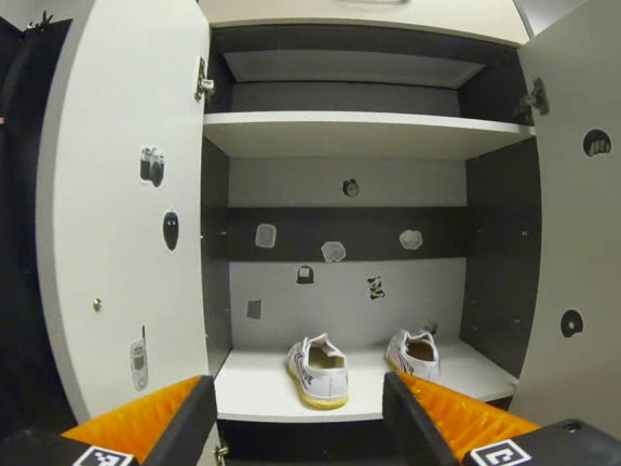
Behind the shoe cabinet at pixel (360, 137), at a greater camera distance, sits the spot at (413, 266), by 173 millimeters.
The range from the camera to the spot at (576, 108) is 318 millimeters.
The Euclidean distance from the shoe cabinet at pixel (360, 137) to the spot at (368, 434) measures 636 millimeters.
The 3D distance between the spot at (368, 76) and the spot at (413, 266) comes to 448 millimeters.
